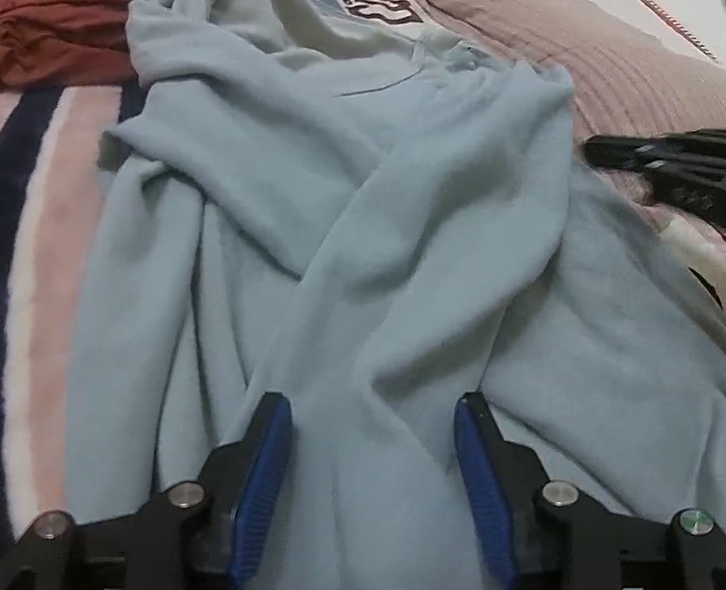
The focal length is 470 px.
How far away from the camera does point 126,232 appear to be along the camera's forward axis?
140mm

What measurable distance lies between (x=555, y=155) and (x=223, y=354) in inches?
6.53

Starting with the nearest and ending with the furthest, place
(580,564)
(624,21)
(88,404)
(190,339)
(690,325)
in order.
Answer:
(580,564) < (88,404) < (190,339) < (690,325) < (624,21)

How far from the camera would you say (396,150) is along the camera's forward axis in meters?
0.189

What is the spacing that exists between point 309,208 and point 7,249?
0.418ft

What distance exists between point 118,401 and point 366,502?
0.240 feet

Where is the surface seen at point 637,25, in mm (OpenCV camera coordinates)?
(406, -399, 529)

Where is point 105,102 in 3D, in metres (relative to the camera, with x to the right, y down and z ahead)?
(-0.155, -0.114, 0.236)

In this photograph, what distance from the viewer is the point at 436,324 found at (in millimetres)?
152

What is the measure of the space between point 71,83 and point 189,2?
9.2 cm

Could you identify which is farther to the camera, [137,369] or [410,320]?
[410,320]

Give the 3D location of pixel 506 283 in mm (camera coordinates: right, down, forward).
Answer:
(52, -4, 166)

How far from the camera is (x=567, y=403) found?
160 mm

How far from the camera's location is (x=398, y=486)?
125 millimetres

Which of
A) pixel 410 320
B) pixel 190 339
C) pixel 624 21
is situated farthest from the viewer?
pixel 624 21

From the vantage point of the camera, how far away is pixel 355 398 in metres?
0.140

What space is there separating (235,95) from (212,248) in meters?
0.088

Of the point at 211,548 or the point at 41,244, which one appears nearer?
the point at 211,548

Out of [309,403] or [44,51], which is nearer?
[309,403]

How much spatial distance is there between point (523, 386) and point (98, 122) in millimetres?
249

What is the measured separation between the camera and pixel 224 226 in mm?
164

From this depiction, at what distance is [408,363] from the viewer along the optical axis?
5.69 inches

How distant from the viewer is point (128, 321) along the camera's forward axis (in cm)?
12.5
